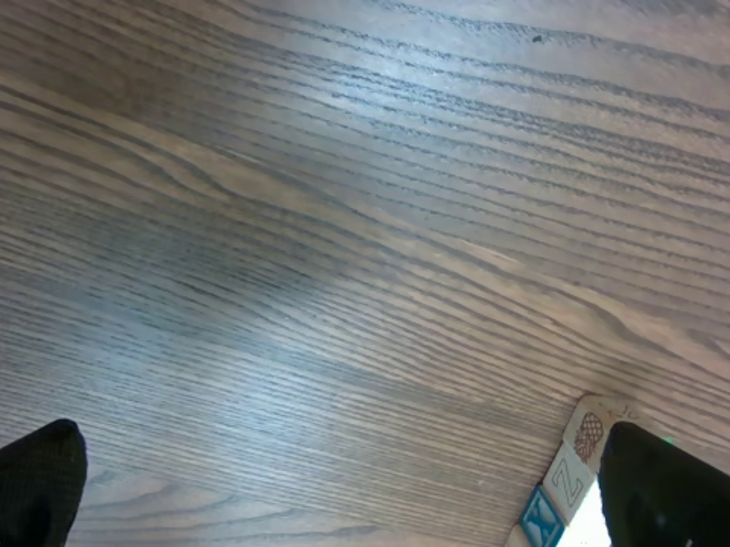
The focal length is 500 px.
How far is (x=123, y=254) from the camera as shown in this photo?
0.189 metres

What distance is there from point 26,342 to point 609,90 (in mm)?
257

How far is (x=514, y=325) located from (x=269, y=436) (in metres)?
0.127

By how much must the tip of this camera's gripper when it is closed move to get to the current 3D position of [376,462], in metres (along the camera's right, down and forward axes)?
(0.012, 0.063, 0.157)

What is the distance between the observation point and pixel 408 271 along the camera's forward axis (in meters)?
0.214

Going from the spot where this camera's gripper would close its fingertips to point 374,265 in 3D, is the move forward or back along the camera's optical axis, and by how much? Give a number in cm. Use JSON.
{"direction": "forward", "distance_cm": 11.5}

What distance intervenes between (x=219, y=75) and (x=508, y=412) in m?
0.205

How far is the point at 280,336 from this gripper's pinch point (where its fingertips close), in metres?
0.124

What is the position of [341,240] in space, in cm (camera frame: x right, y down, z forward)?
(-1.0, -1.3, 20.3)

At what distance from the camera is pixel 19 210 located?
0.176 m

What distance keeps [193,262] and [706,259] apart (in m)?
0.232

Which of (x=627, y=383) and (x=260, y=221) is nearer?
(x=260, y=221)

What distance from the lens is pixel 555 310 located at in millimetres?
235

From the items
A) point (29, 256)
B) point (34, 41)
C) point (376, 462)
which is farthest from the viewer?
point (376, 462)

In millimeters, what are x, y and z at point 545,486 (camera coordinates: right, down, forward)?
(98, 116, 273)

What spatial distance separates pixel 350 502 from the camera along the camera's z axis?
0.260 m

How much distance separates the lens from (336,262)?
8.13 inches

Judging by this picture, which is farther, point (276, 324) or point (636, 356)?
point (636, 356)

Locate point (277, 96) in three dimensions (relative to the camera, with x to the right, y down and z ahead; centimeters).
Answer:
(-3.2, -6.4, 17.8)

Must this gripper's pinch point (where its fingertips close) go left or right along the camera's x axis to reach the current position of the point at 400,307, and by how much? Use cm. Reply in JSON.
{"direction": "right", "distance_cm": 2.2}

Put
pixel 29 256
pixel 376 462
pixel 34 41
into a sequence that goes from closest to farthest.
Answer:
pixel 34 41 → pixel 29 256 → pixel 376 462

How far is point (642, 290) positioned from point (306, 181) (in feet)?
0.547

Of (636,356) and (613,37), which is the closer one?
(613,37)

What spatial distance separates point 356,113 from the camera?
18.5cm

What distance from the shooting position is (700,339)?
0.844ft

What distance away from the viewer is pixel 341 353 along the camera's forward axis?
0.224 metres

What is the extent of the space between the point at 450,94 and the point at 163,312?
14.4 cm
